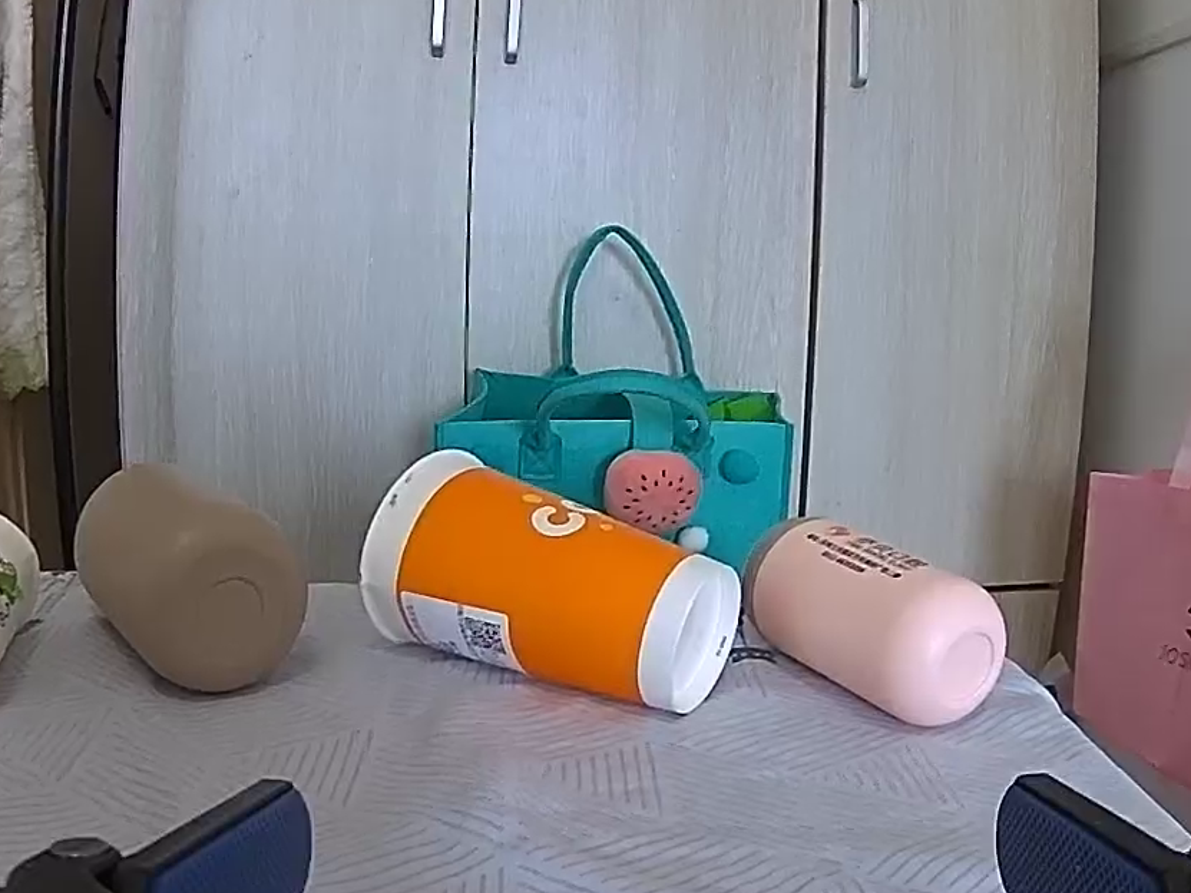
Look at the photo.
Sweeping your eyes across the image from right to left, which do you reach first, the brown cup @ <189, 598> or the pink cup @ <882, 617>?
The pink cup.
Which half of the photo could be discarded by mistake without losing the pink cup @ <882, 617>, left or right?
Left.
